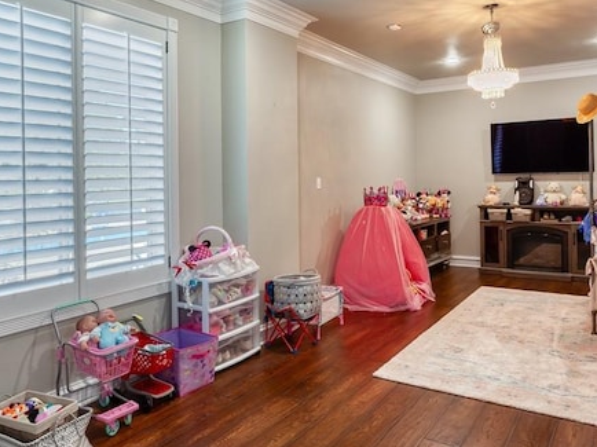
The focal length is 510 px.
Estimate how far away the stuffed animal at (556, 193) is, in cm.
624.2
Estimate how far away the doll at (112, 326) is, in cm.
263.7
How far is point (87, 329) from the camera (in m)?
2.715
